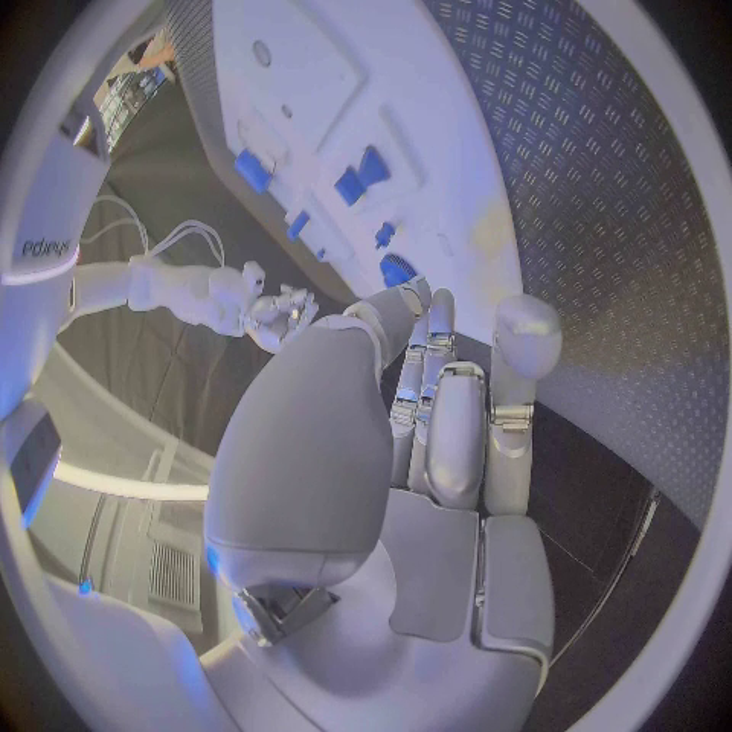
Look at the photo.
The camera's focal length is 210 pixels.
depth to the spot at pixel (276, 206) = 15.1 inches
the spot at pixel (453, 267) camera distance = 6.8 inches
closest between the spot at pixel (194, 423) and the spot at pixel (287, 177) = the spot at pixel (287, 177)
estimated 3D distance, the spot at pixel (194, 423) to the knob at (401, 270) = 60.1 inches
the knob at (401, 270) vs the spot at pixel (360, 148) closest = the spot at pixel (360, 148)
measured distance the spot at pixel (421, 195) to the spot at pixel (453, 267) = 2.4 inches
